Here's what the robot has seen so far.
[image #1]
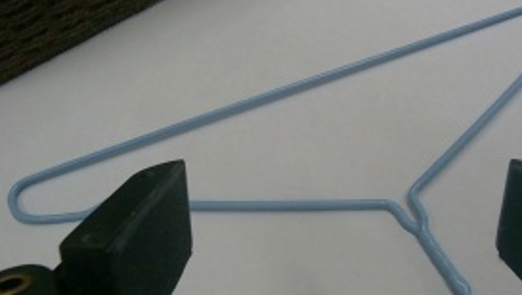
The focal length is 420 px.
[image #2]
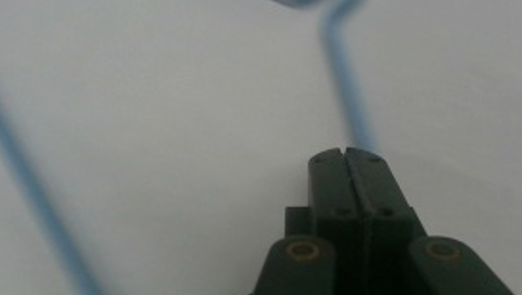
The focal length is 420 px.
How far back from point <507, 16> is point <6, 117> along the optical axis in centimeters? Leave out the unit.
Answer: 3
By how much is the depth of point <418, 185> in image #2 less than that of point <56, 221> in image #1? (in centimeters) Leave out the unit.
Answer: 13
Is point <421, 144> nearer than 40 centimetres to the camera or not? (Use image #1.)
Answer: Yes
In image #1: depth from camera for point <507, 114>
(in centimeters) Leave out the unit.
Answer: 22
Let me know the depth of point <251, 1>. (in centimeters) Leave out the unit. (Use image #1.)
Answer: 34
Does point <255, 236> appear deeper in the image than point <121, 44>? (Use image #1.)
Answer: No
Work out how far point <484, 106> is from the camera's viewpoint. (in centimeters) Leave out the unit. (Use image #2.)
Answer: 11
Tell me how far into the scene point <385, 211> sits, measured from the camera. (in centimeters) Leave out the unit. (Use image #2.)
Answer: 7
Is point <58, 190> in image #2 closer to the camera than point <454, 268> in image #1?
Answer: Yes
